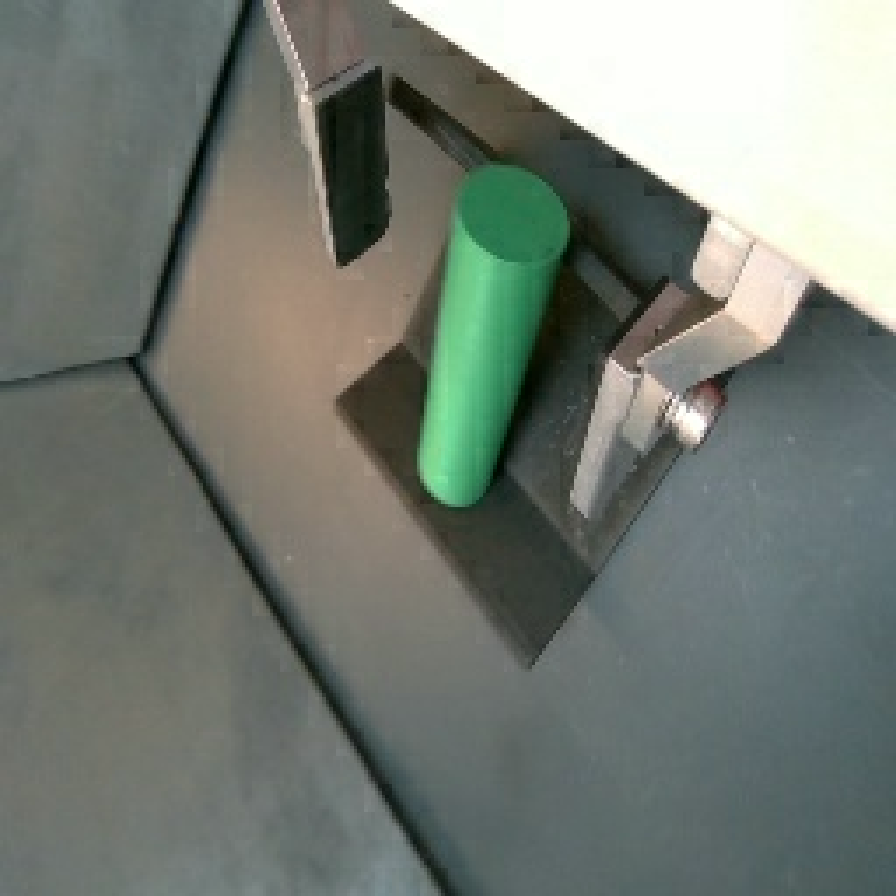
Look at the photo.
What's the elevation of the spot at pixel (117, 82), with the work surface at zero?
3.9 centimeters

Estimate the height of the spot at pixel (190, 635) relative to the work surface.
3.8 centimeters

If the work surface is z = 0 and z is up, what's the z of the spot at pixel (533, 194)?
7.0 centimeters

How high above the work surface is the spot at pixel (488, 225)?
8.5 centimeters

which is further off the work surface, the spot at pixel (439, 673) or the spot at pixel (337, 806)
The spot at pixel (337, 806)

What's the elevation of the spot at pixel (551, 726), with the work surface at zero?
0.0 centimeters

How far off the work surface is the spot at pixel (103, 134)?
4.0 centimeters

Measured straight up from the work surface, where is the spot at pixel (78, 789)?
9.2 centimeters

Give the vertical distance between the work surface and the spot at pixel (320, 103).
11.6 centimeters

